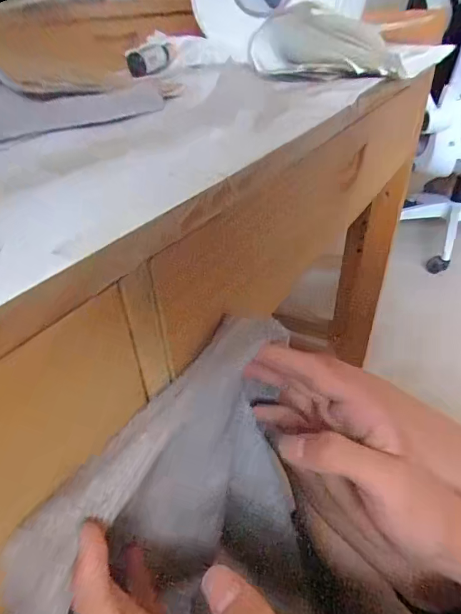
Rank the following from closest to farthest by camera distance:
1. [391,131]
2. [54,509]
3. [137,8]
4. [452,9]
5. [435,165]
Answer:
[54,509] → [391,131] → [137,8] → [452,9] → [435,165]

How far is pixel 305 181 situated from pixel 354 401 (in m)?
0.333

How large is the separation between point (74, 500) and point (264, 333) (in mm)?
127

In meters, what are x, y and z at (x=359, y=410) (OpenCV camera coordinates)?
(0.073, 0.059, 0.224)

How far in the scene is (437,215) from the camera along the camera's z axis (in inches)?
59.26

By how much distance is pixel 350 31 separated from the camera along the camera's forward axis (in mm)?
377

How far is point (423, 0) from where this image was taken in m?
1.028

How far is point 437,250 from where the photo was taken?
5.169 feet

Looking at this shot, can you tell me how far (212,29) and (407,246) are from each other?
1.197m

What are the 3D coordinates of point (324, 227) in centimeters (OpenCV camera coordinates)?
(13.8, -11.7, 58.0)

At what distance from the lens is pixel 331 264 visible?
65.8 cm

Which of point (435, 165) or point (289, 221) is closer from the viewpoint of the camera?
point (289, 221)

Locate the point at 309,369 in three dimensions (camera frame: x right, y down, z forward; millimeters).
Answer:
(45, 36, 228)

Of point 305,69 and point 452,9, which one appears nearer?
point 305,69

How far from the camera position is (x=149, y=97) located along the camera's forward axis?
1.036 feet

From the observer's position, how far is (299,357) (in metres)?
0.227

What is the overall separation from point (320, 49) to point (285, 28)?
1.64 inches

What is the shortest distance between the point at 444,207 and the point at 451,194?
0.144 metres

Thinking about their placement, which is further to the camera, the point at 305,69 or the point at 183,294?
the point at 305,69

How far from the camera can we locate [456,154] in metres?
1.128

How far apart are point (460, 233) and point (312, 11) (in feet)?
4.550

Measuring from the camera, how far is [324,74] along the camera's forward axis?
393 mm

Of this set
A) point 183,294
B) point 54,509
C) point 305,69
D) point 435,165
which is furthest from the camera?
point 435,165
